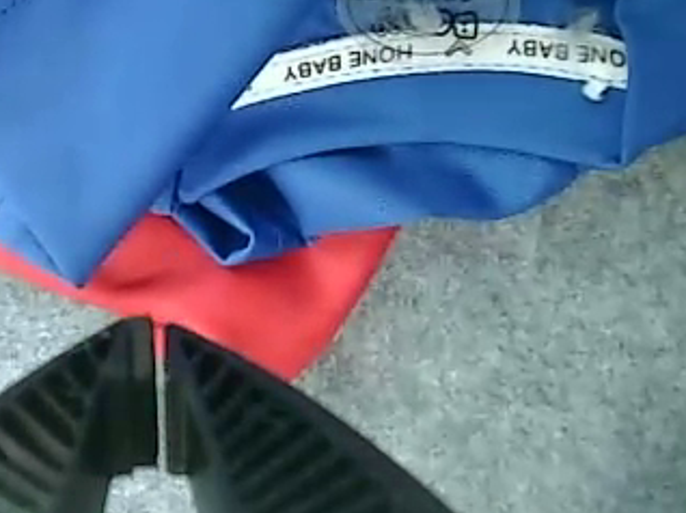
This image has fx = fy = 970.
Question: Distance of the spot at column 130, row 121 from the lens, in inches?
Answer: That's 7.3 in.

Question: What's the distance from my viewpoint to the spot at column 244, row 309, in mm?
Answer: Estimated at 216 mm.

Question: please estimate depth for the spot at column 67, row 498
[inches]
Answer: 3.8 in.

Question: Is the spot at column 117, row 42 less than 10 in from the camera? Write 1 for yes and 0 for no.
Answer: 1

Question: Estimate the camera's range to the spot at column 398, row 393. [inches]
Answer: The spot at column 398, row 393 sits about 9.5 in away.

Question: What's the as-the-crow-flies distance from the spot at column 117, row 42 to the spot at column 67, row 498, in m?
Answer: I get 0.107 m.

